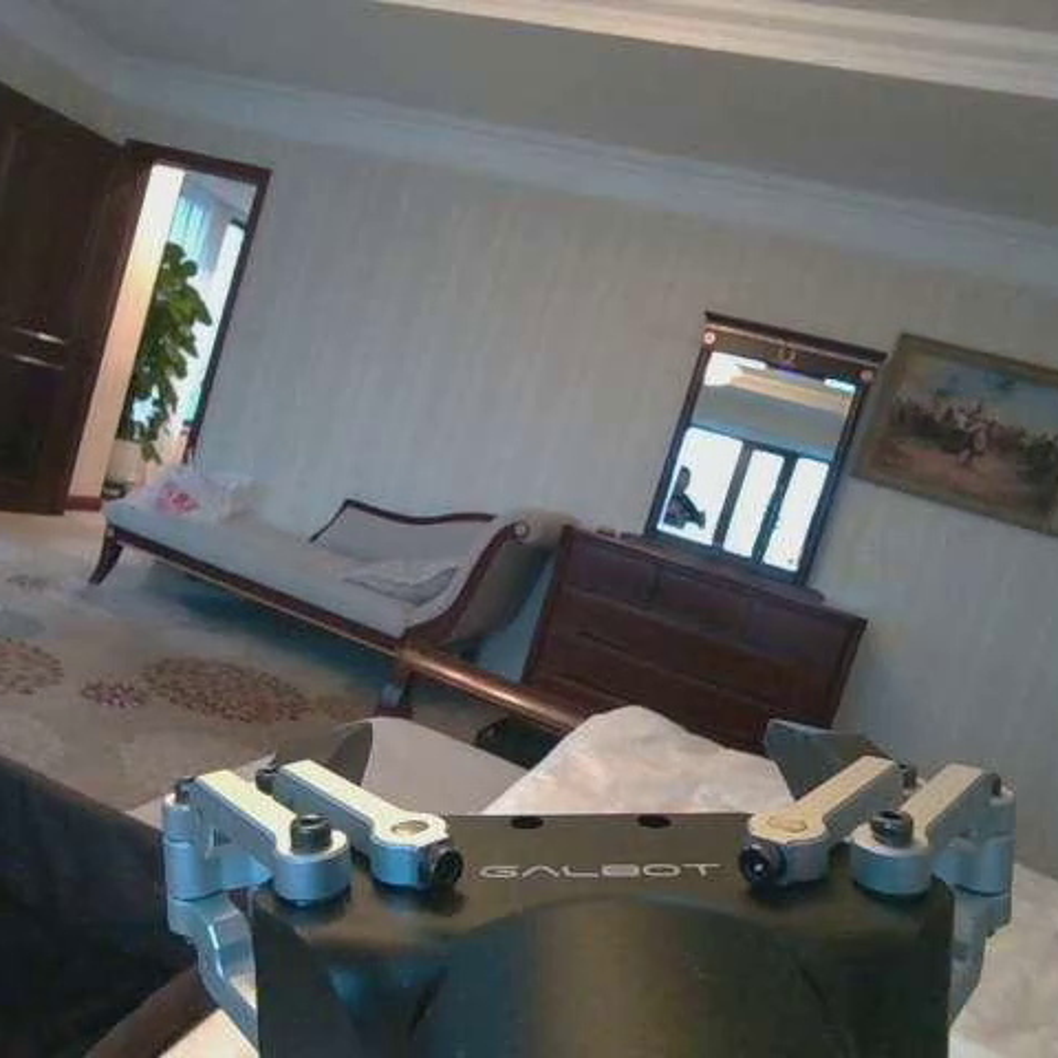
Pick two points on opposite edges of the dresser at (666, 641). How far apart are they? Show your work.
Physical span ≈ 148.8 cm
Edge pixels: (544, 608), (840, 689)
Span in pixels = √((840 - 544)² + (689 - 608)²) = 307 px
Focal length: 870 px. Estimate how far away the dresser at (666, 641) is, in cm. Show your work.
Depth = focal length × physical span / span in pixels = 870 × 148.8 / 307 = 421.7 cm
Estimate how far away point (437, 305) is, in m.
5.261
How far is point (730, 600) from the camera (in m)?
4.232
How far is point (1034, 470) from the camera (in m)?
4.493
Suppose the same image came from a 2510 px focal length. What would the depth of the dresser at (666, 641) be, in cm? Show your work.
Depth = focal length × physical span / span in pixels = 2510 × 148.8 / 307 = 1216.6 cm
